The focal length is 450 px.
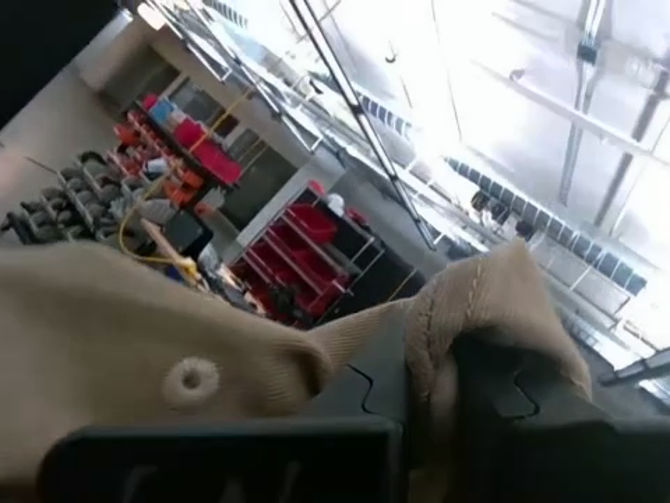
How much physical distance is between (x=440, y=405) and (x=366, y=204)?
5.98 m

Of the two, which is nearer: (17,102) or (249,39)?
(17,102)

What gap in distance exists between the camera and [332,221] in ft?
19.92

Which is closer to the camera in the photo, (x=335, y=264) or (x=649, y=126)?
(x=649, y=126)

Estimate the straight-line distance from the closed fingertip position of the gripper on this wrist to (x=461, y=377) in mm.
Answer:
33

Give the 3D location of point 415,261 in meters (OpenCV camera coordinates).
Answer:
(1.041, 0.135, 5.737)

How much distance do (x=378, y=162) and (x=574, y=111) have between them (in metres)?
2.99

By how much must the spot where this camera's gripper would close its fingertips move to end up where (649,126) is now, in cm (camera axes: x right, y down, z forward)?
(193.2, -79.9, 249.1)

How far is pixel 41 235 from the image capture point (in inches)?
128.70

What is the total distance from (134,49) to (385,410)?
21.233 feet

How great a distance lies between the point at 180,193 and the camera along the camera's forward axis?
3.05m

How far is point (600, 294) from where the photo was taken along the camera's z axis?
439.3 centimetres

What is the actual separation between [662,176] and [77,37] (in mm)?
5568

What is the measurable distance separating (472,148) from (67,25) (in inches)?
168.26

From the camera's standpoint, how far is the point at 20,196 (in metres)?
3.97

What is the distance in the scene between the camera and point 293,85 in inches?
229.09

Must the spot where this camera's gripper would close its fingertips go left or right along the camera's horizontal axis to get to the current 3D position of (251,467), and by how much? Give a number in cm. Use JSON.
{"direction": "left", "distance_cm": 2.8}

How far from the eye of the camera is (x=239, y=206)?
6.03m

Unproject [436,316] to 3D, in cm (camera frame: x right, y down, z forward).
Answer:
(1.9, 1.2, 8.3)

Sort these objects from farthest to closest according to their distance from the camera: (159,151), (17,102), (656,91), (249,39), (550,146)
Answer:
(249,39)
(17,102)
(550,146)
(159,151)
(656,91)

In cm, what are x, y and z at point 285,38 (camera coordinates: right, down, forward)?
(-57.9, -255.4, 551.2)

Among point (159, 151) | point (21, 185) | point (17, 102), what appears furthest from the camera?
point (17, 102)

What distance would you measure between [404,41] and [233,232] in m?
3.29

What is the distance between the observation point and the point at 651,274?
3.62m

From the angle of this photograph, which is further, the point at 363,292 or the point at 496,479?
the point at 363,292

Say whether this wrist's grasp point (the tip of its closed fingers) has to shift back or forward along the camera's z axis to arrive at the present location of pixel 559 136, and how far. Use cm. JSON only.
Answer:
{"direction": "forward", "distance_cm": 326.0}

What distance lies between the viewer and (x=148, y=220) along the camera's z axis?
2975mm
